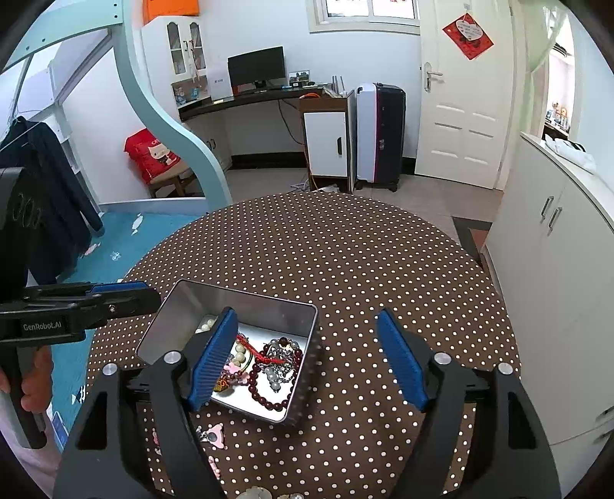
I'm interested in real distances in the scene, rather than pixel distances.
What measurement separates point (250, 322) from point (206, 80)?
2370 mm

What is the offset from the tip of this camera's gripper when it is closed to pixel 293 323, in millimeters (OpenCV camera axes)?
(-13, 30, 79)

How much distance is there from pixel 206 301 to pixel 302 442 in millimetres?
168

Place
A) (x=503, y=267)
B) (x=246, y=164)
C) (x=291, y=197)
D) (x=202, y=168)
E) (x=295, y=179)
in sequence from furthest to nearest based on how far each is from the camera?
(x=246, y=164), (x=295, y=179), (x=503, y=267), (x=202, y=168), (x=291, y=197)

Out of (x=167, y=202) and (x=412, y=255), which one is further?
(x=167, y=202)

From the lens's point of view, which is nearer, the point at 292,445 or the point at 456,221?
the point at 292,445

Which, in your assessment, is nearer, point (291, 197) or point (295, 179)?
point (291, 197)

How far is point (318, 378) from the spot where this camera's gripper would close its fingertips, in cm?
10.7

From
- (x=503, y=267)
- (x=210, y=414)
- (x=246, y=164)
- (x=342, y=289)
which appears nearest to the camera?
(x=210, y=414)

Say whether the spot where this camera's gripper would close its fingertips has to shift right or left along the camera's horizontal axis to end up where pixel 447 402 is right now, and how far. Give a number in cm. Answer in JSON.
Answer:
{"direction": "right", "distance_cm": 4.0}

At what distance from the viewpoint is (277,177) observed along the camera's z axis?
2087mm

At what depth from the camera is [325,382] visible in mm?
194

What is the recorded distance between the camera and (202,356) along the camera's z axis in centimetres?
7.3

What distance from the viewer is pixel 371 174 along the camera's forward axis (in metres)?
1.66

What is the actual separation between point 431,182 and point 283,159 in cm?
142.3

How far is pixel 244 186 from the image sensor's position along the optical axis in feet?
6.68

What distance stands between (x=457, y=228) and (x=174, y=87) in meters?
2.43

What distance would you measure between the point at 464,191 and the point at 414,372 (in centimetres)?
216.7

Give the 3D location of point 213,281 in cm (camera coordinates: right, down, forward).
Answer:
(-12.4, 4.2, 29.7)

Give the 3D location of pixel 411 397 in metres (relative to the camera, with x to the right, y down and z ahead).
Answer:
(0.036, 0.051, 0.064)

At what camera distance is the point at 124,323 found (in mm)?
252

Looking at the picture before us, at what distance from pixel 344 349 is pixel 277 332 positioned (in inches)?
2.78

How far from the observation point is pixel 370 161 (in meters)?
1.59

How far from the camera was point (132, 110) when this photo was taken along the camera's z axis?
1.19 metres

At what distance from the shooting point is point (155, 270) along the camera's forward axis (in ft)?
1.06

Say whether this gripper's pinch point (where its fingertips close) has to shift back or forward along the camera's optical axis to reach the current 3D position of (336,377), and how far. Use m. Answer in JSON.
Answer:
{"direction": "forward", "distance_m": 0.066}

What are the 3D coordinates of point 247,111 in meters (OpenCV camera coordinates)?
(-0.570, -1.339, 1.947)
